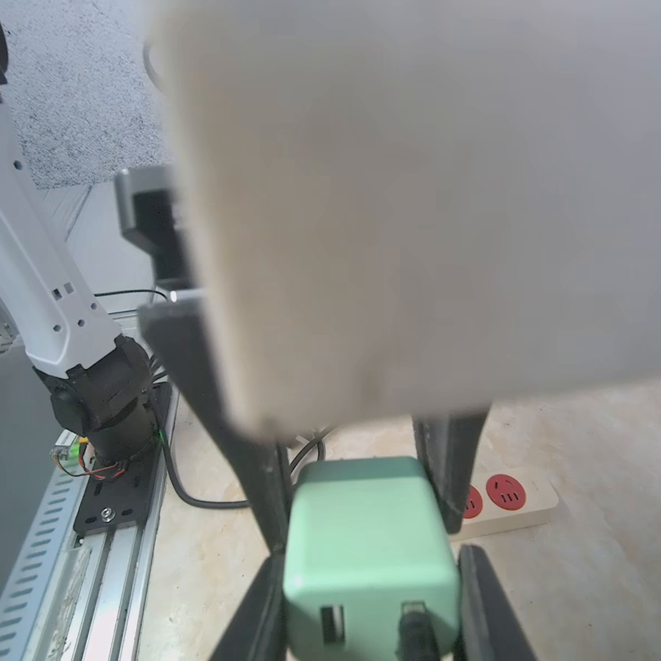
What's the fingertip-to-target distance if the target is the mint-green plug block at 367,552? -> Approximately 1.4 cm.
